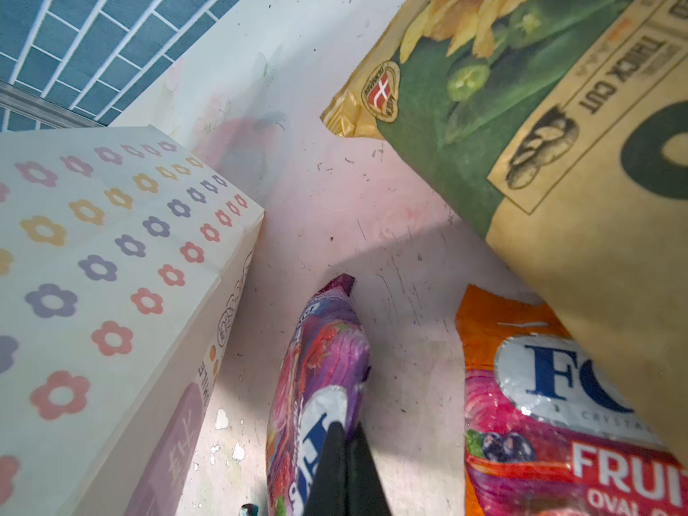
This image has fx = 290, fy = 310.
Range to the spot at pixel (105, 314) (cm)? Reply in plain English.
The distance from the camera to the spot at pixel (105, 314) is 10.9 centimeters.
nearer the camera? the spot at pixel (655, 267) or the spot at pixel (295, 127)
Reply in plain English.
Between the spot at pixel (295, 127) and the spot at pixel (655, 267), the nearer to the camera turns out to be the spot at pixel (655, 267).
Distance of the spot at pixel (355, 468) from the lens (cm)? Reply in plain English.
The camera is separated from the spot at pixel (355, 468) by 7.1 centimeters.
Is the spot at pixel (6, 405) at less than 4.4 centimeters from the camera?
no
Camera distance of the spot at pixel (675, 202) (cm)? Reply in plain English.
From the lens, the spot at pixel (675, 202) is about 7.8 centimeters away.
